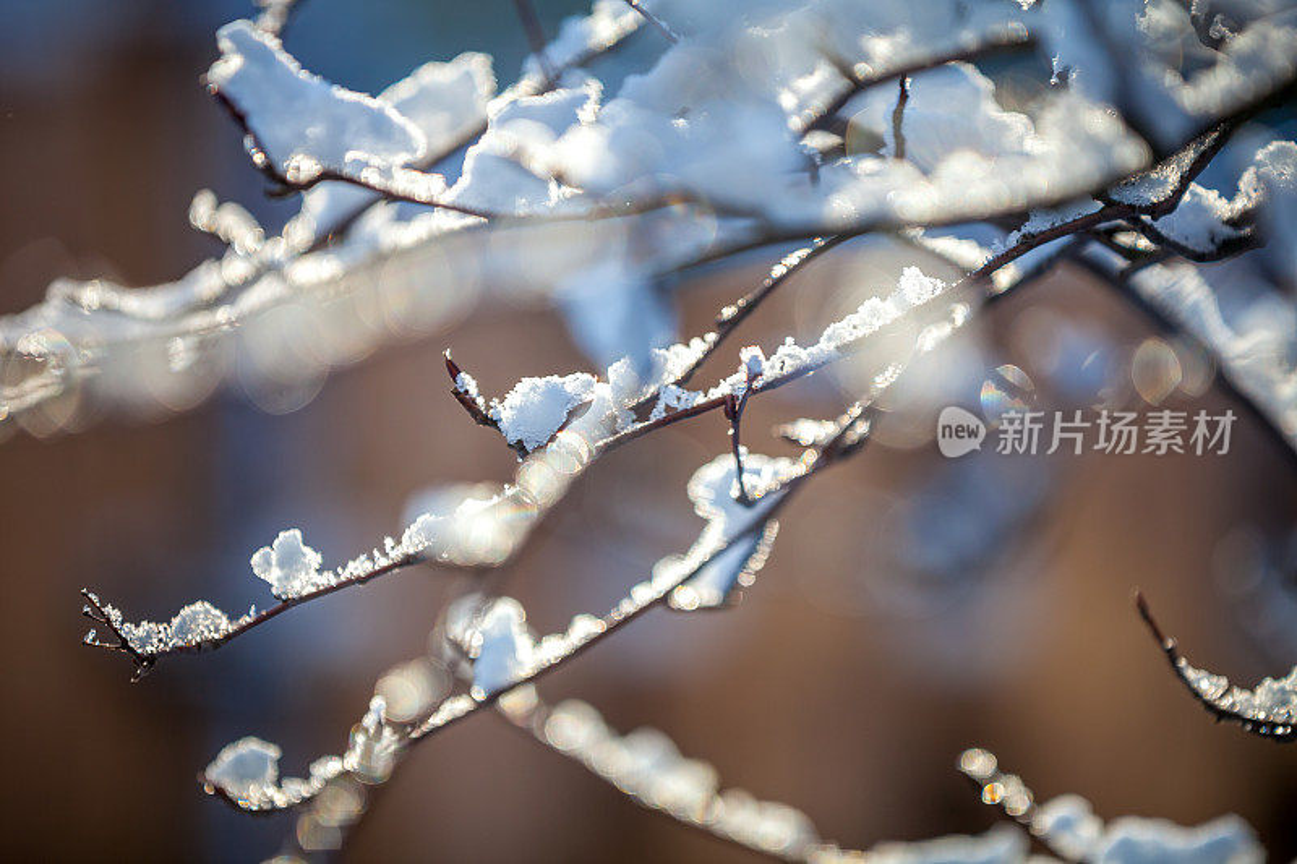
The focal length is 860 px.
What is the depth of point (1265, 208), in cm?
25.3
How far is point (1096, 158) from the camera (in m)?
0.244
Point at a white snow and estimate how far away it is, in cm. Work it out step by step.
Pixel: (305, 111)
Opposite edges: (218, 60), (404, 162)
Apparent size = sqrt((404 - 218)^2 + (162 - 60)^2) = 212 px
True size ≈ 5.4 cm
Distance = focal length * true size / apparent size = 860 * 5.4 / 212 = 21.9 cm
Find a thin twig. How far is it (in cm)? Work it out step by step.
Pixel: (900, 117)
Opposite edges: (897, 158), (903, 75)
Apparent size = sqrt((903 - 897)^2 + (158 - 75)^2) = 83 px
True size ≈ 2.2 cm
Distance = focal length * true size / apparent size = 860 * 2.2 / 83 = 22.8 cm
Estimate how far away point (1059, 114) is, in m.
0.255
